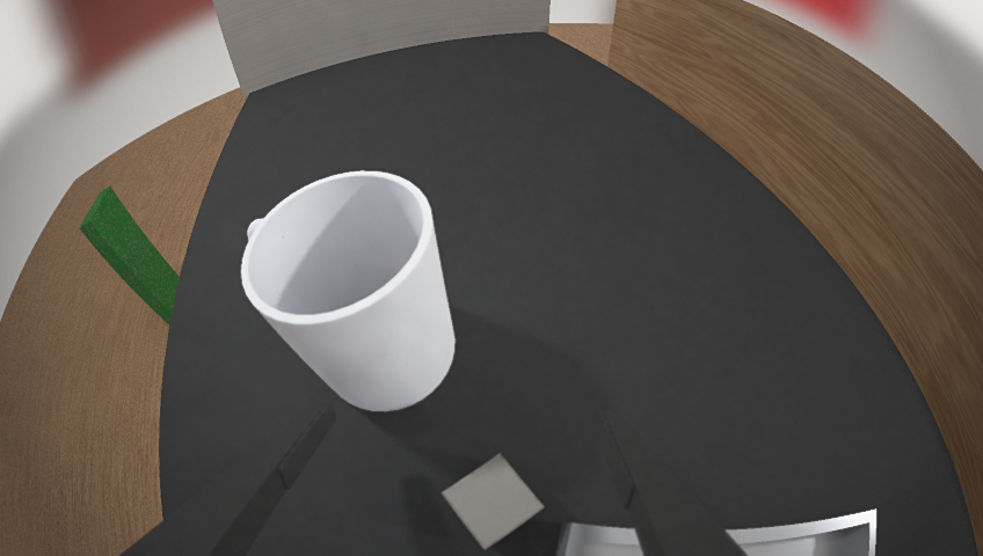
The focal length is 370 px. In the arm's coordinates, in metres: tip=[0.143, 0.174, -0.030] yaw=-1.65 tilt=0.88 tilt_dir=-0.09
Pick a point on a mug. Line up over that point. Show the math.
Mug: at (342, 266)
Spot straight below the gripper: (468, 441)
Gap right in the picture ≈ -0.067 m
Gap up in the picture ≈ 0.076 m
Picture right, in the arm's axes = (cos(yaw), sin(yaw)) = (cos(-1.65), sin(-1.65)) = (-0.079, -0.997)
Picture up, in the arm's axes = (-sin(yaw), cos(yaw)) = (0.997, -0.079)
Move = gap right × picture right + gap up × picture up = -0.067 × (-0.079, -0.997) + 0.076 × (0.997, -0.079) = (0.081, 0.061) m
Goal = tip + move = (0.143, 0.174) + (0.081, 0.061) = (0.224, 0.235) m
Length of the move = √(0.081² + 0.061²) = 0.101 m
Already lined up (within 0.02 m)? 0.101 ≥ 0.02, so no
